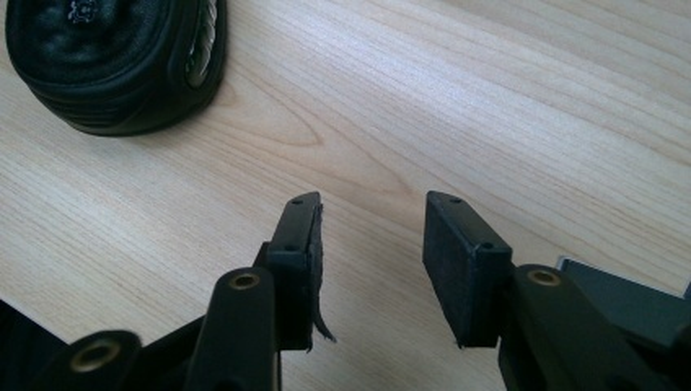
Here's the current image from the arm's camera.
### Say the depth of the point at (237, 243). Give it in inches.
5.5 in

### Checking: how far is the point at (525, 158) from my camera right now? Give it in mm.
134 mm

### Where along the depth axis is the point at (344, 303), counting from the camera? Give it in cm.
13.4 cm

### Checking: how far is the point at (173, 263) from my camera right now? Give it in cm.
14.1 cm

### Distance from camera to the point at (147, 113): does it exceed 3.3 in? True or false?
True

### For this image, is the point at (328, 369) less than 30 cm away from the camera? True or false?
True

